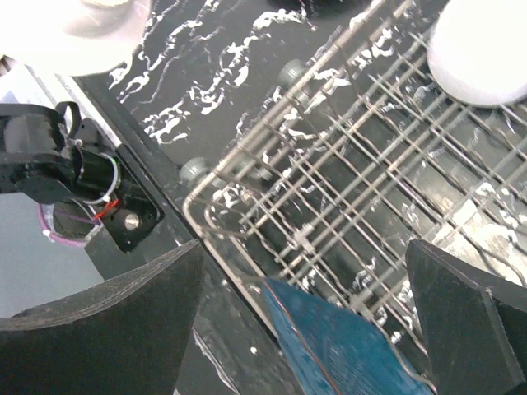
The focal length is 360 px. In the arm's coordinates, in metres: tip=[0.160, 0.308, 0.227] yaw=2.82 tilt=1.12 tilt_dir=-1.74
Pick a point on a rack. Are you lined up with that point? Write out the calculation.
Rack: pixel (332, 189)
Where the gripper would land if lowered vertically: (373, 267)
Gap right in the image ≈ -0.036 m
Gap up in the image ≈ 0.077 m
Image right, in the arm's axes = (cos(yaw), sin(yaw)) = (cos(2.82), sin(2.82)) = (-0.949, 0.316)
Image up, in the arm's axes = (-sin(yaw), cos(yaw)) = (-0.316, -0.949)
Move = gap right × image right + gap up × image up = -0.036 × (-0.949, 0.316) + 0.077 × (-0.316, -0.949) = (0.010, -0.084) m
Target = tip + move = (0.160, 0.308) + (0.010, -0.084) = (0.170, 0.224) m
Length of the move = √(0.010² + (-0.084)²) = 0.085 m
Lined up (within 0.02 m)? 0.085 ≥ 0.02, so no
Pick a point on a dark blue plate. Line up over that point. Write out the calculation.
Dark blue plate: pixel (340, 346)
Where the gripper would land if lowered vertically: (373, 267)
Gap right in the image ≈ -0.015 m
Gap up in the image ≈ -0.059 m
Image right, in the arm's axes = (cos(yaw), sin(yaw)) = (cos(2.82), sin(2.82)) = (-0.949, 0.316)
Image up, in the arm's axes = (-sin(yaw), cos(yaw)) = (-0.316, -0.949)
Move = gap right × image right + gap up × image up = -0.015 × (-0.949, 0.316) + (-0.059) × (-0.316, -0.949) = (0.033, 0.051) m
Target = tip + move = (0.160, 0.308) + (0.033, 0.051) = (0.193, 0.359) m
Length of the move = √(0.033² + 0.051²) = 0.061 m
Lined up to begin with (within 0.02 m)? 0.061 ≥ 0.02, so no
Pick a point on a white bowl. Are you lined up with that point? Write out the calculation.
White bowl: pixel (492, 49)
Where the gripper would land if lowered vertically: (373, 267)
Gap right in the image ≈ 0.113 m
Gap up in the image ≈ 0.166 m
Image right, in the arm's axes = (cos(yaw), sin(yaw)) = (cos(2.82), sin(2.82)) = (-0.949, 0.316)
Image up, in the arm's axes = (-sin(yaw), cos(yaw)) = (-0.316, -0.949)
Move = gap right × image right + gap up × image up = 0.113 × (-0.949, 0.316) + 0.166 × (-0.316, -0.949) = (-0.160, -0.122) m
Target = tip + move = (0.160, 0.308) + (-0.160, -0.122) = (0.000, 0.186) m
Length of the move = √((-0.160)² + (-0.122)²) = 0.201 m
Lined up (within 0.02 m)? 0.201 ≥ 0.02, so no
